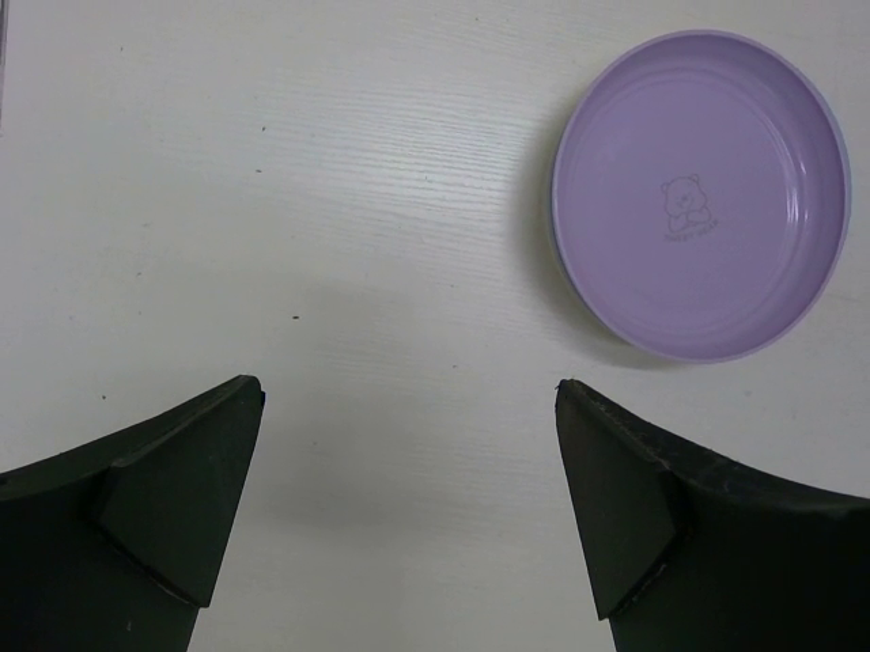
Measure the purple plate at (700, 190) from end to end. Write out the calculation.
Actual span ≈ 19.4 cm
Endpoints: (636, 345), (764, 48)
Span in the image = √((764 − 636)² + (345 − 48)²) = 323 px
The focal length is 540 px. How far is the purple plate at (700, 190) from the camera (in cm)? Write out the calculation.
Distance = focal length × actual span ÷ span in the image = 540 × 19.4 ÷ 323 = 32.4 cm
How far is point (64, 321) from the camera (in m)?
0.340
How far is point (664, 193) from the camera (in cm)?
34.0
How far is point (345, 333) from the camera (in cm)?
35.3
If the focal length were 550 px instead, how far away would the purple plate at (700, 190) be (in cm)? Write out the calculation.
Distance = focal length × actual span ÷ span in the image = 550 × 19.4 ÷ 323 = 33.0 cm
